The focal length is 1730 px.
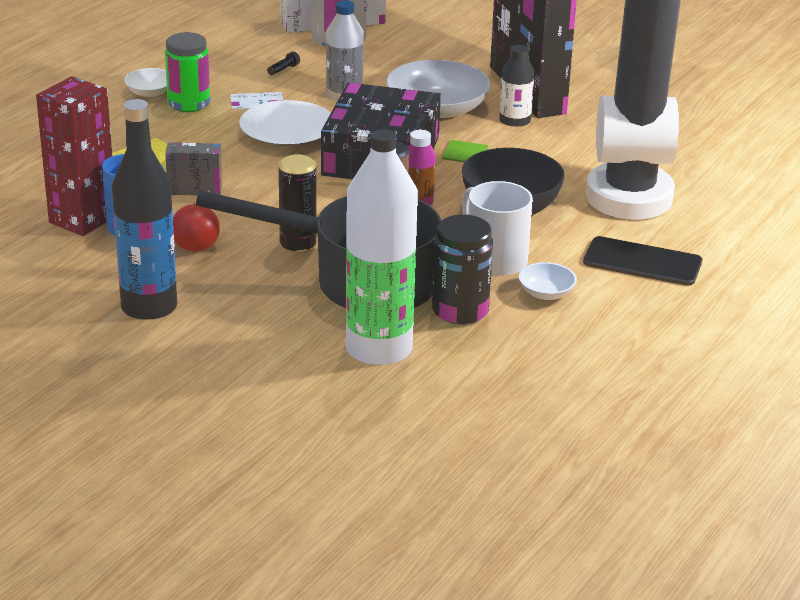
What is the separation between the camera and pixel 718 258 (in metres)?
2.485

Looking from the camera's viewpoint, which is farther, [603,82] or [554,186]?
[603,82]

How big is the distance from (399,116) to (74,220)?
0.526 m

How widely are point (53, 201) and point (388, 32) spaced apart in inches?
33.44

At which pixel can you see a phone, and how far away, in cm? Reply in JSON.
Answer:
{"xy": [643, 260], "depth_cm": 246.0}

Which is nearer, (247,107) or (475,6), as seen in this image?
(247,107)

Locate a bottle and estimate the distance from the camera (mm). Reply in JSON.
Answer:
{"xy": [422, 164], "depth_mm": 2547}

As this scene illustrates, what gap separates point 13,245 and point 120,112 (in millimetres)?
432

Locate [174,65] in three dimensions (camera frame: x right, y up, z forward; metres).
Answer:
(-0.362, 0.376, 2.782)

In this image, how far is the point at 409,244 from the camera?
216.6 centimetres

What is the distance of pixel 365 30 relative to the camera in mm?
3067

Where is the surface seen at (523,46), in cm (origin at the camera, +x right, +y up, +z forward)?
(19.8, 40.6, 277.4)

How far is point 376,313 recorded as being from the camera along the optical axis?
220.1 centimetres

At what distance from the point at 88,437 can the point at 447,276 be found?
517 millimetres

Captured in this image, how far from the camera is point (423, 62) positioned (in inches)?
114.51

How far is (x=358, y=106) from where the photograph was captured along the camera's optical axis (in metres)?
2.690

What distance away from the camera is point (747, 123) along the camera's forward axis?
2844 millimetres

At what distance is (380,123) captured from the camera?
2644mm

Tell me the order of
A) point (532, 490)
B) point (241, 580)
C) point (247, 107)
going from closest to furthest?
point (241, 580), point (532, 490), point (247, 107)
